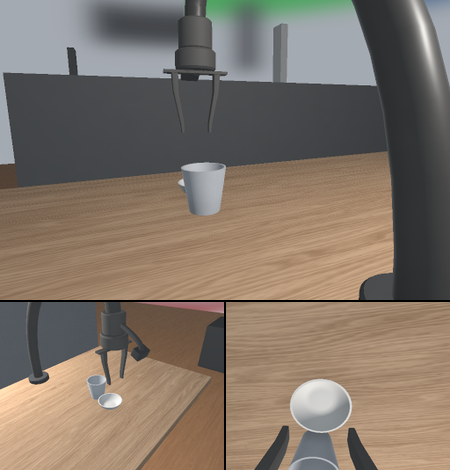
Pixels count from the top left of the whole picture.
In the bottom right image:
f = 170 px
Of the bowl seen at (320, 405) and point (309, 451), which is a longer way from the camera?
The bowl seen at (320, 405).
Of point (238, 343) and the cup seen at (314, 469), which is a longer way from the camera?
The cup seen at (314, 469).
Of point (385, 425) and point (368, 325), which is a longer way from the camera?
Point (385, 425).
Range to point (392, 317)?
23.5 centimetres.
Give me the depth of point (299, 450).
24.6 centimetres.
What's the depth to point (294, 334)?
23.4 centimetres.
